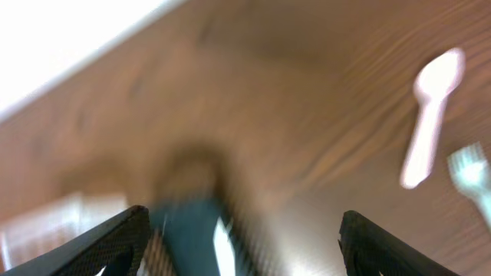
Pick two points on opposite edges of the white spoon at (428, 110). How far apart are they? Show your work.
True size ≈ 18.2 cm
Edge pixels: (403, 186), (448, 51)
Size in pixels = √((448 - 403)² + (186 - 51)²) = 142 px
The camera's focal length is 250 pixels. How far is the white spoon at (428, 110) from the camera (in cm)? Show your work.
Depth = focal length × true size / size in pixels = 250 × 18.2 / 142 = 32.0 cm
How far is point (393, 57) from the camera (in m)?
0.33
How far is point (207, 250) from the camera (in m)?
0.35
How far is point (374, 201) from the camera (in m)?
0.31
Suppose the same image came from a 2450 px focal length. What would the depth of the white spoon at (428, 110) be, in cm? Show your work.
Depth = focal length × true size / size in pixels = 2450 × 18.2 / 142 = 314.0 cm
